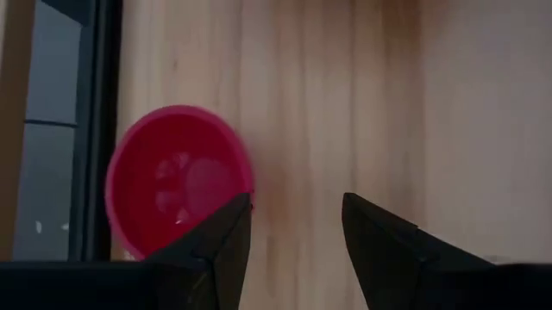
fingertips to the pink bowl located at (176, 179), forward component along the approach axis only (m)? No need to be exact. 0.11 m
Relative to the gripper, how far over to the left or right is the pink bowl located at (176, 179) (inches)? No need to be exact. 4 in left
